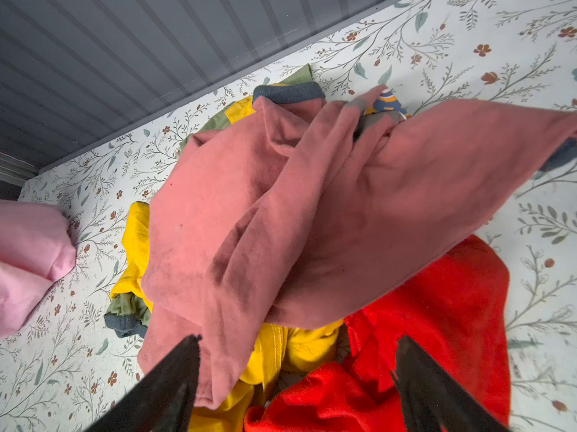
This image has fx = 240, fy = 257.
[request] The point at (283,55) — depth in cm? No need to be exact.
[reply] Roughly 43 centimetres.
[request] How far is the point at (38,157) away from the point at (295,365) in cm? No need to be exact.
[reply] Somewhere around 84 centimetres.
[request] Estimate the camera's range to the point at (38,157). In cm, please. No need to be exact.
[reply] It's roughly 67 centimetres from the lens.
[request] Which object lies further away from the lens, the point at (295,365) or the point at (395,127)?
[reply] That would be the point at (295,365).
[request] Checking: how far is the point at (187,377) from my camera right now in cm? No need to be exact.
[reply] The point at (187,377) sits about 8 centimetres away.
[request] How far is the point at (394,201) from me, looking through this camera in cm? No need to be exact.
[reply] The depth is 16 centimetres.
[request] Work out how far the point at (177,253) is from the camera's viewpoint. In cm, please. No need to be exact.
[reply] Somewhere near 22 centimetres.
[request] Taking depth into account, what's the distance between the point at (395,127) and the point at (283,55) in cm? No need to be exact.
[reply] approx 32 centimetres
